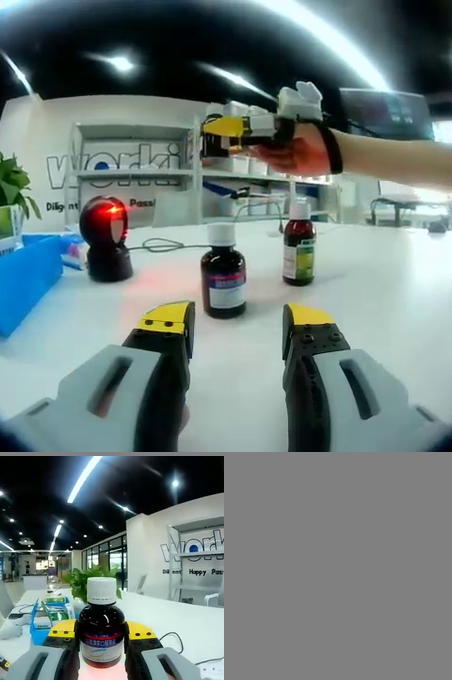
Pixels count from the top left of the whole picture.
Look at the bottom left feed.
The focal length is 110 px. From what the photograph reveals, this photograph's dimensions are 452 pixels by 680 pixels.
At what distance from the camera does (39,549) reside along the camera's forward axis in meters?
6.241

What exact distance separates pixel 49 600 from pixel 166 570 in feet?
8.535

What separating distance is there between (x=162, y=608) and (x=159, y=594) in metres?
2.214

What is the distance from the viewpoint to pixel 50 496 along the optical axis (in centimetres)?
213.6

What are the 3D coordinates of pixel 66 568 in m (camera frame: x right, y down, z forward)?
(-2.553, 0.004, 6.116)

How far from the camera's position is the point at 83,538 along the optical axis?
563.9 cm

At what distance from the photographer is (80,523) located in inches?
154.48

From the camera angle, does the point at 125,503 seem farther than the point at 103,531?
No

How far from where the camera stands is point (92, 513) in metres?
3.263

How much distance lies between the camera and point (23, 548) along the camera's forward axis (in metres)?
5.339

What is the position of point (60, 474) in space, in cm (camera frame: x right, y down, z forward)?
(-97.5, -183.8, 148.8)

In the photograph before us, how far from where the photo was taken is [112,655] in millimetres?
86

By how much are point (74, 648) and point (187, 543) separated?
8.767 feet

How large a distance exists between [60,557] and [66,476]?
16.524 feet

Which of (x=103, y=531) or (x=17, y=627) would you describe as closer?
(x=17, y=627)

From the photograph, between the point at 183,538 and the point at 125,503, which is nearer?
the point at 183,538

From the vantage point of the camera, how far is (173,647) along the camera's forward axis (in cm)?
29.4
